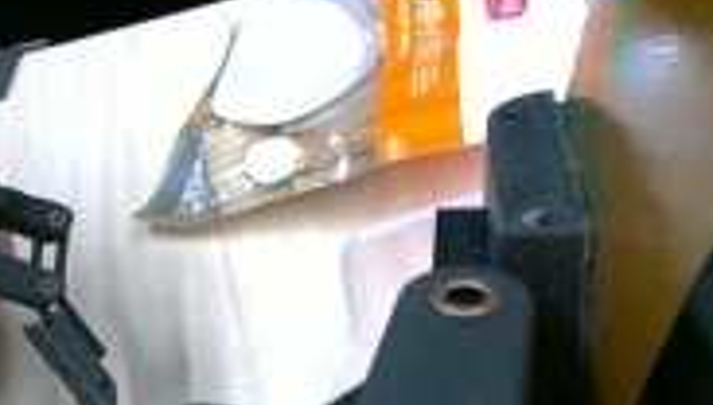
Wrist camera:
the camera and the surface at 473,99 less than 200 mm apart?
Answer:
nope
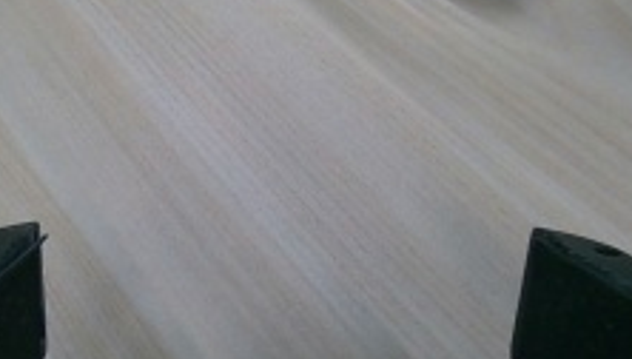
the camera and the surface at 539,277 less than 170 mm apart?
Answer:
yep
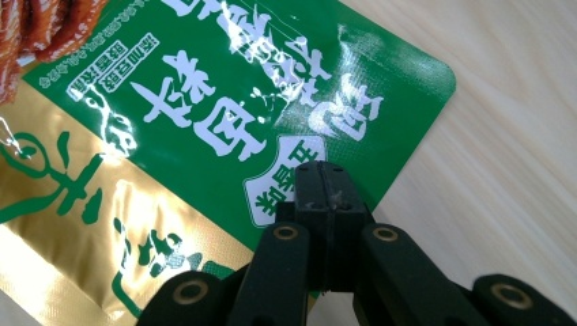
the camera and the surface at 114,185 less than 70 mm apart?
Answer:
nope
